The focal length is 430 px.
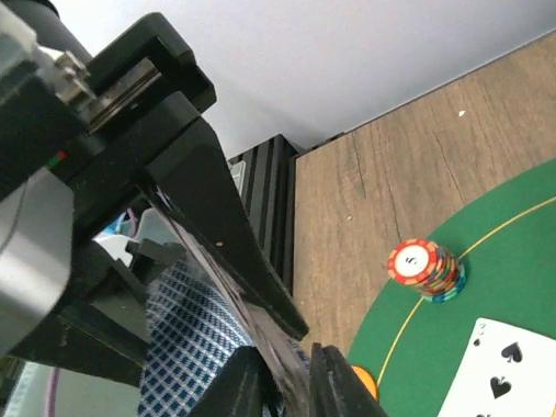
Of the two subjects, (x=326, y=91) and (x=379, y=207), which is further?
(x=326, y=91)

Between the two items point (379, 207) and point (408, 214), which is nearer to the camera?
point (408, 214)

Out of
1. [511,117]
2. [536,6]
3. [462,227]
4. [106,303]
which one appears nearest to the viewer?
[106,303]

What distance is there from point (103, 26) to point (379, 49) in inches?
13.32

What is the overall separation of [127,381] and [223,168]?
7.0 centimetres

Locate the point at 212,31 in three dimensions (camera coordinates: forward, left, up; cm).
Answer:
(52.0, 7.9, 21.4)

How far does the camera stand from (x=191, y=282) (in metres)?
0.137

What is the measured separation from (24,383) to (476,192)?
27.93 inches

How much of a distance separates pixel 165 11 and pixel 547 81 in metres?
0.414

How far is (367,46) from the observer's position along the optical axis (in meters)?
0.522

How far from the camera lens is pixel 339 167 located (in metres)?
0.504

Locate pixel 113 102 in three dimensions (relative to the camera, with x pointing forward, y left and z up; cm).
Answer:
(11.2, 4.3, 2.8)

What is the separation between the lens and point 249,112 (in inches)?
23.93

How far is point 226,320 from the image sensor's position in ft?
0.408

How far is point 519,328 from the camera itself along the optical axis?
287 mm

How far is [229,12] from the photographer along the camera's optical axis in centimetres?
50.1

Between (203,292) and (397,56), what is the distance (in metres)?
0.482

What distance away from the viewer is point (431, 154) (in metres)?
0.429

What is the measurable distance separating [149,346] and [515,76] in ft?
1.424

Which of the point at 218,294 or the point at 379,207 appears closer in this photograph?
the point at 218,294

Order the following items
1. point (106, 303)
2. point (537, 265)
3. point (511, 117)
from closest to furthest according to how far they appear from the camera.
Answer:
point (106, 303)
point (537, 265)
point (511, 117)

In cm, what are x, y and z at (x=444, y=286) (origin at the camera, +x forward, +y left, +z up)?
(32.5, -12.8, -6.0)

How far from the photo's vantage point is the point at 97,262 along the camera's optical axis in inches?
5.90
